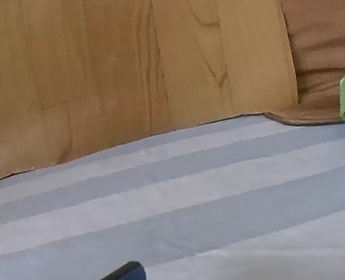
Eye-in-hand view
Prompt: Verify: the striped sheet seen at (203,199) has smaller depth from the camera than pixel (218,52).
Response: yes

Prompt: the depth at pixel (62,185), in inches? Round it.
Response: about 15 in

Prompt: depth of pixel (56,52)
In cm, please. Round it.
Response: about 45 cm

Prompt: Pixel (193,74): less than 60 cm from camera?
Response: yes

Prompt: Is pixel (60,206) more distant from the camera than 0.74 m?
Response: no

